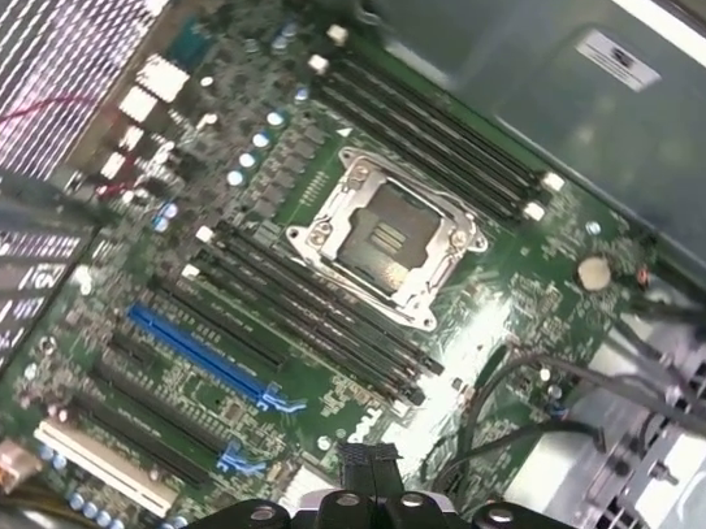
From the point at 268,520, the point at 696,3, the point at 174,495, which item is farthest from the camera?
the point at 174,495

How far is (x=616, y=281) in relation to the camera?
31.1 cm

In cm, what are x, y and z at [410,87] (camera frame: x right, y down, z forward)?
(3.3, -10.3, 30.0)

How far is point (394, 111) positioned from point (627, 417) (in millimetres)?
240

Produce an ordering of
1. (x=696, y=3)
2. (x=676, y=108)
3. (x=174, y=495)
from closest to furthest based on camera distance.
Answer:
(x=696, y=3) < (x=676, y=108) < (x=174, y=495)

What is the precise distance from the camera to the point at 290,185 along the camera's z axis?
0.974 feet

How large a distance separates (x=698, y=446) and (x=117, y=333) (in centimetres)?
30.3

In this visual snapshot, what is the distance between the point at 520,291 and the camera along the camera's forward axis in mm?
308

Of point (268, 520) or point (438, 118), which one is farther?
point (438, 118)

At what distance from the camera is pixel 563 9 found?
0.189 m

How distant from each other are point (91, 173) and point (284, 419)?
17.7 centimetres

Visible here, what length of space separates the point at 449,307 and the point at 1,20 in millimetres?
245

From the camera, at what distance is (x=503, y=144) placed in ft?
1.014

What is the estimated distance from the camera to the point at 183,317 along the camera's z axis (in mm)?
298

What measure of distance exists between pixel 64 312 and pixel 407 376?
0.671 feet

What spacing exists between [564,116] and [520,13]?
0.069m

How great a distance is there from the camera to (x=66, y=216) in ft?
0.876

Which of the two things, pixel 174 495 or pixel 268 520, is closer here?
pixel 268 520

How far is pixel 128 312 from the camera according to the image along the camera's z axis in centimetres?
28.9

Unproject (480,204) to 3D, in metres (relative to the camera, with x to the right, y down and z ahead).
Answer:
(0.075, -0.035, 0.303)

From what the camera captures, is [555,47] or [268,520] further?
[555,47]

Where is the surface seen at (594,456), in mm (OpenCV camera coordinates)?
(155, 123, 325)

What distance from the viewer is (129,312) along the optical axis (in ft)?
0.945
